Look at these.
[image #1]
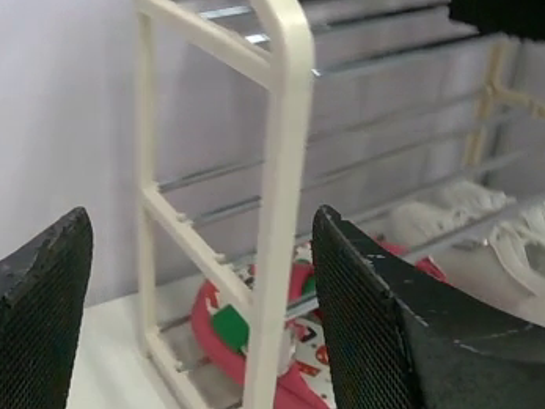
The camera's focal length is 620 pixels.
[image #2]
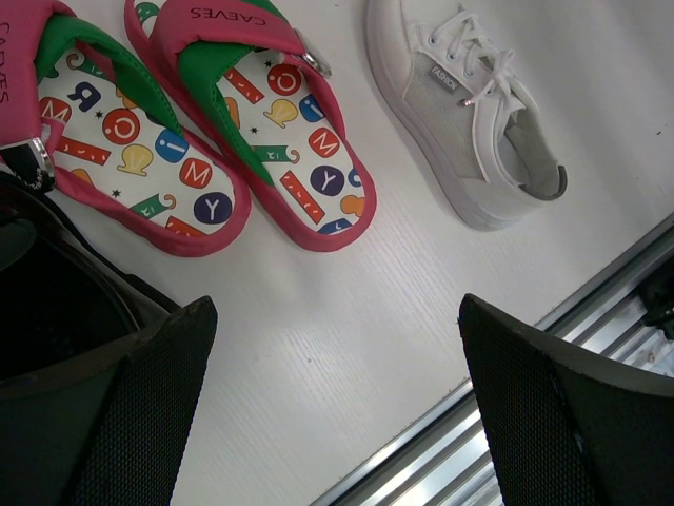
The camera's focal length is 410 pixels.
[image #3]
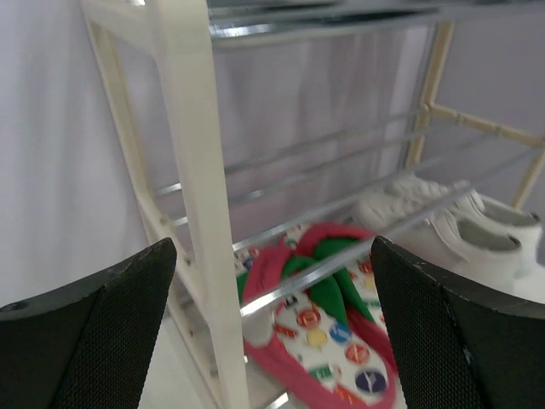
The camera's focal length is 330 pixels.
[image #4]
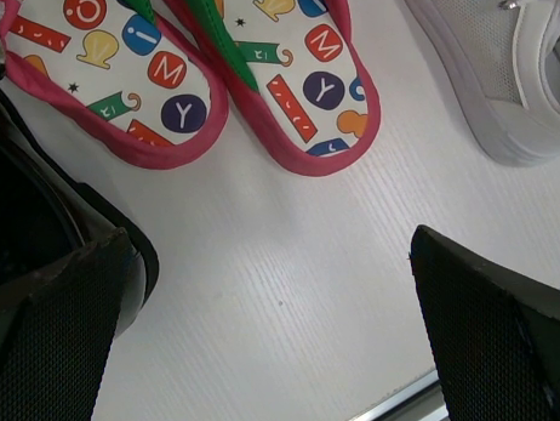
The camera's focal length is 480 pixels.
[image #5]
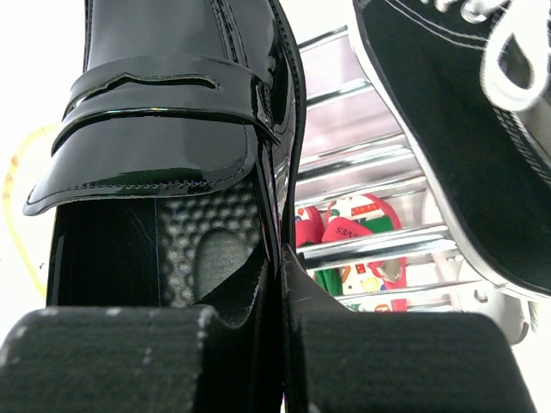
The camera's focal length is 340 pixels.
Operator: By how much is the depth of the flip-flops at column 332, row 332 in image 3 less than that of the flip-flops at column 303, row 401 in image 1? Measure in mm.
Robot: 161 millimeters.
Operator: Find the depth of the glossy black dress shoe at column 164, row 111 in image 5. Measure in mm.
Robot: 105 millimeters.
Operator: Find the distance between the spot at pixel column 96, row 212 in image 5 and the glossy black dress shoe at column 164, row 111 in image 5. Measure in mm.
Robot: 66 millimeters.
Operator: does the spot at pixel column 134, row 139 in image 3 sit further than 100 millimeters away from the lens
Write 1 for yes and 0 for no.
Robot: 1
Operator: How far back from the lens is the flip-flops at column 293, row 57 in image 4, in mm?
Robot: 292 millimeters.
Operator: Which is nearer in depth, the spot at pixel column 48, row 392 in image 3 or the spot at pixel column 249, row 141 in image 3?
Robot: The spot at pixel column 48, row 392 in image 3.
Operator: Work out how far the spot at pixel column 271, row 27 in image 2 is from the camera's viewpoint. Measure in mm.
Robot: 269 millimeters.
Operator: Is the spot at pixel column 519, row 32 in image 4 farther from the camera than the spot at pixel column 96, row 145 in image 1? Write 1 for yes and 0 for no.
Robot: 0
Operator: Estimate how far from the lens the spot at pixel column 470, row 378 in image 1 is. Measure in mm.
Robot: 66 millimeters.
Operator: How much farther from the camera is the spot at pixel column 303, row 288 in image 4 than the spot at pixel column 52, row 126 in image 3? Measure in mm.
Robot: 82 millimeters.
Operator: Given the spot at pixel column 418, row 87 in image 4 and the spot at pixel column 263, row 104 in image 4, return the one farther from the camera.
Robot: The spot at pixel column 418, row 87 in image 4.
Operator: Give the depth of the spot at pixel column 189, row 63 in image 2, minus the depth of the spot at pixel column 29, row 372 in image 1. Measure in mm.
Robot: 161 millimeters.
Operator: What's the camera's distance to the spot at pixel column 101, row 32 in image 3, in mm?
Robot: 249 millimeters.
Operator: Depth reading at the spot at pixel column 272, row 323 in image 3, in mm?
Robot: 325 millimeters.
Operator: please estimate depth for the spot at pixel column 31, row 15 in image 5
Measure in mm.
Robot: 289 millimeters.
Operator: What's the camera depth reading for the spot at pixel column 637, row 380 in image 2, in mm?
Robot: 73 millimeters.
